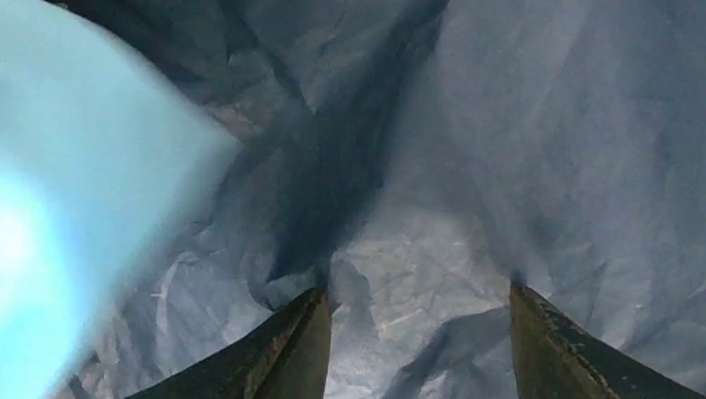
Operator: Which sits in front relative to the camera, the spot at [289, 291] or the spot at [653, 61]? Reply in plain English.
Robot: Closer: the spot at [653, 61]
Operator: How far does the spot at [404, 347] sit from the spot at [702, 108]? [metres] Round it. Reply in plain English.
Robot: Just about 0.09 meters.
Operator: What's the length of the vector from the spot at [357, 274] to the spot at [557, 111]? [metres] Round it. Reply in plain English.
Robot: Roughly 0.06 meters in a straight line.
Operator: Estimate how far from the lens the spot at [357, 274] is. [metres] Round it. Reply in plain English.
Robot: It's roughly 0.16 meters from the lens.
